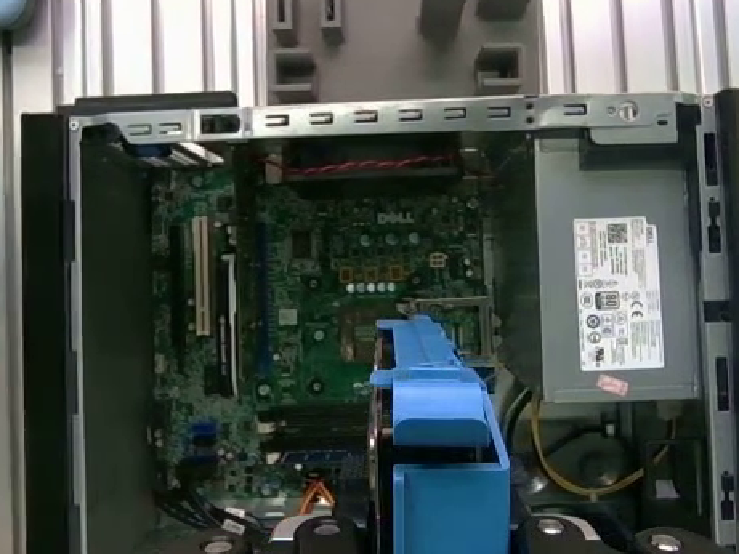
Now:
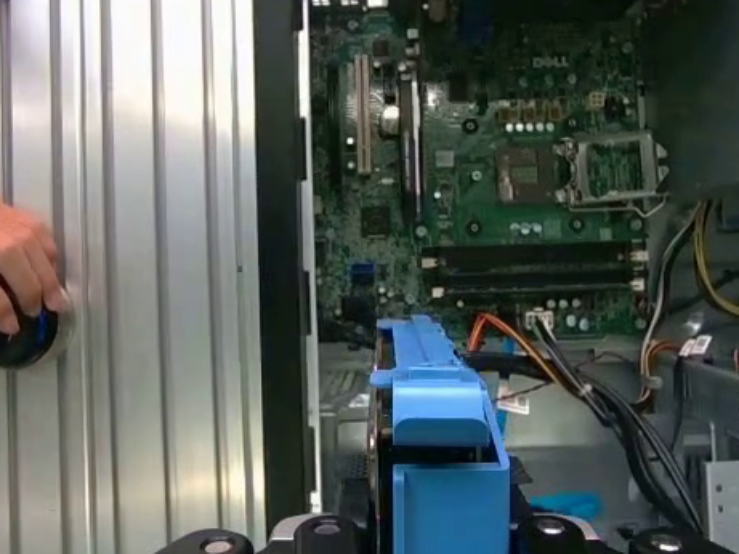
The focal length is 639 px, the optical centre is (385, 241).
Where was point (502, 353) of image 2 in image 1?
hidden
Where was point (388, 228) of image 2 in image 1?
[231, 386]
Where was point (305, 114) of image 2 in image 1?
[76, 347]
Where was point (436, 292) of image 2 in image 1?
[272, 457]
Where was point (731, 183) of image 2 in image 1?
[530, 389]
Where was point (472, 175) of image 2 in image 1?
[314, 334]
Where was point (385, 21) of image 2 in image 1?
[230, 177]
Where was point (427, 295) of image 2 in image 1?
[264, 458]
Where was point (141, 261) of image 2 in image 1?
out of view
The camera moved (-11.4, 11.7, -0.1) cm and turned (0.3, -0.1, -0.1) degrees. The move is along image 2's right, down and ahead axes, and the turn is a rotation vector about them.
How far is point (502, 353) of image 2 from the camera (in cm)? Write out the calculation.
Match in image 1: hidden, so can't triangulate
Estimated depth ≈ 41.3 cm
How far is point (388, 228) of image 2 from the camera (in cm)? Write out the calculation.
Match in image 1: (231, 386)
Lens distortion: small
Corrected for the turn = (231, 386) rotated by (-0.3, 0.1, 0.1) degrees = (232, 389)
Shift in y = 389 - 228 = 161 px
Pixels from centre = 389 - 241 = 148 px
Depth = (focal length · move down - pixels from centre · move ahead) / shift = (639 · 11.7 - 148 · (-0.1)) / 161 = (7476.3 - (-14.8)) / 161 = 7491.1 / 161 = 46.5 cm
